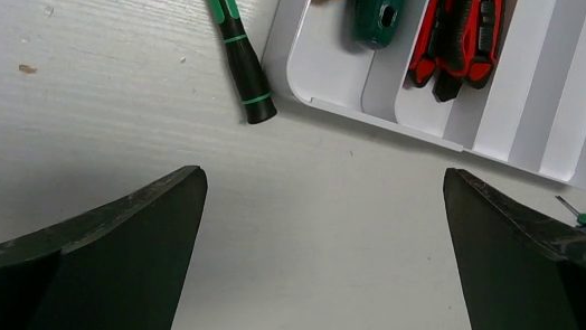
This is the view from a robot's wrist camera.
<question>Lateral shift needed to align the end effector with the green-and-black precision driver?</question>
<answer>45 mm to the left.</answer>
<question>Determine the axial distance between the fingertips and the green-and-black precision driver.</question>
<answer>95 mm.</answer>
